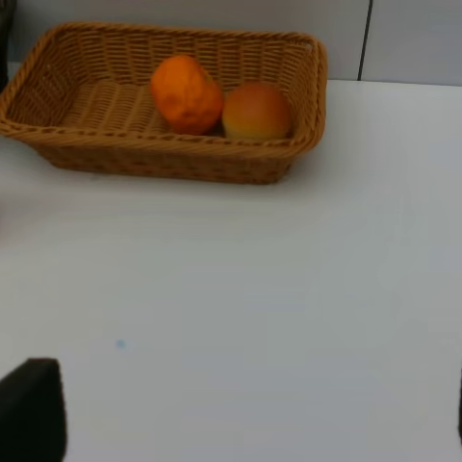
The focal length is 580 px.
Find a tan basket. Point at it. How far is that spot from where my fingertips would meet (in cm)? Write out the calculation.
Where the fingertips would meet: at (265, 383), depth ≈ 12.0 cm
Tan basket: at (166, 160), depth ≈ 51.6 cm
Forward = object depth - fingertip depth = 51.6 - 12.0 = 39.6 cm
Right of the fingertips ≈ -7.2 cm
Down from the fingertips ≈ -9.7 cm
Distance = sqrt(forward^2 + right^2 + down^2) = sqrt(39.6^2 + (-7.2)^2 + (-9.7)^2) = 41.4 cm
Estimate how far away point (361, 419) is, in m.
0.387
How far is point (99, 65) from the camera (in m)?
0.636
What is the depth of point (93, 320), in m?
0.446
